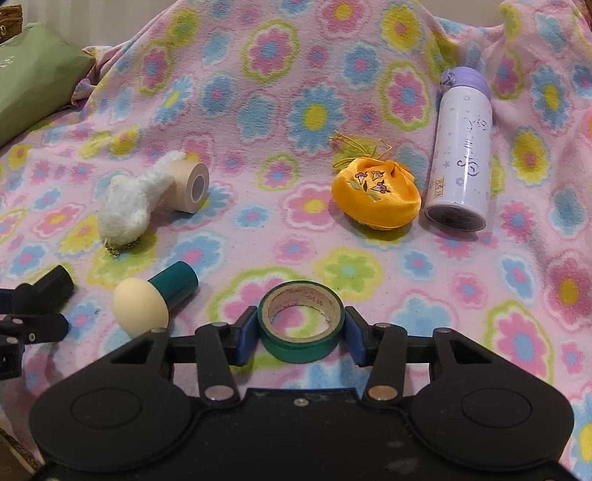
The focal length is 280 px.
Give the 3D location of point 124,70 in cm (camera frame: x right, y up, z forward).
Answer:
(-26.4, 26.1, 30.8)

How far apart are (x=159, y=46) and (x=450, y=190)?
40.2cm

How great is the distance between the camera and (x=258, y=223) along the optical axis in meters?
0.24

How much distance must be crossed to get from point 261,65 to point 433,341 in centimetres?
31.6

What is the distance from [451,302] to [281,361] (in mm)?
124

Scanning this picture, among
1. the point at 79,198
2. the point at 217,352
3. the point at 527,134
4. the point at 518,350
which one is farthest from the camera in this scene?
the point at 79,198

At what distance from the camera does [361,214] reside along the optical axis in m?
0.22

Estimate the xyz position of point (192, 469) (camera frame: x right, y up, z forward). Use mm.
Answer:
(-18, -39, 33)

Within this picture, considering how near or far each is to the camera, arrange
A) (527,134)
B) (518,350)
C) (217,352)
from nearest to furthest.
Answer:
(217,352) < (518,350) < (527,134)

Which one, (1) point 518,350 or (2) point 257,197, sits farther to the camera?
(2) point 257,197

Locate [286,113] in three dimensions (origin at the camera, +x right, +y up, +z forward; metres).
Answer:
(-0.012, 0.140, 0.287)

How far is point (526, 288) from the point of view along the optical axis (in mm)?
175

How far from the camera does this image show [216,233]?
0.23 m

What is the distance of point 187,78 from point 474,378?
0.39 meters

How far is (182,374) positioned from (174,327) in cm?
4.0

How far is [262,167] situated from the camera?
302 mm

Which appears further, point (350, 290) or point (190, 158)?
point (190, 158)

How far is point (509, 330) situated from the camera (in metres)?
0.14

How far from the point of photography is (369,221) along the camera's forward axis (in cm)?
22.1

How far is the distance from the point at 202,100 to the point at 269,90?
0.273 ft

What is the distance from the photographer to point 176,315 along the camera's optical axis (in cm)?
16.0

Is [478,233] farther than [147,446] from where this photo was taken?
Yes

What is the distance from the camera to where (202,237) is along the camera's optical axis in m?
0.23
